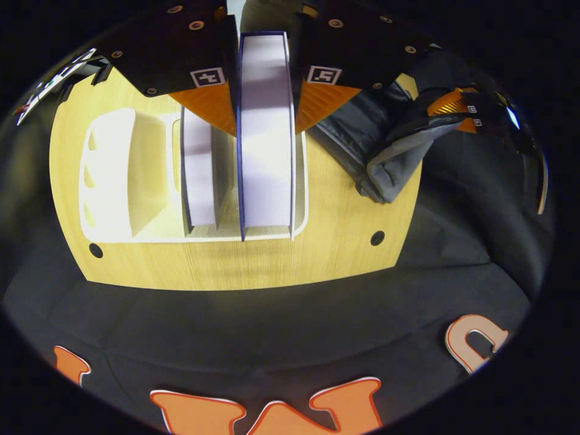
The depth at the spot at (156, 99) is 26.6 centimeters.
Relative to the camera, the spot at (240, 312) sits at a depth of 42.9 centimeters.
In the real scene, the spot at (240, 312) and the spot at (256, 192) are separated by 43.3 centimeters, point to point.
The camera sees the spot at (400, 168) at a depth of 41.5 centimeters.
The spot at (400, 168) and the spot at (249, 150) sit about 43.6 centimeters from each other.
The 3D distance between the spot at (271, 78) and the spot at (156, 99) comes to 37.2 centimeters.
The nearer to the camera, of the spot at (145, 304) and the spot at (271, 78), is the spot at (271, 78).
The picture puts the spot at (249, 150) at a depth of 11.5 centimeters.
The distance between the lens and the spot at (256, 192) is 12.8 centimeters.
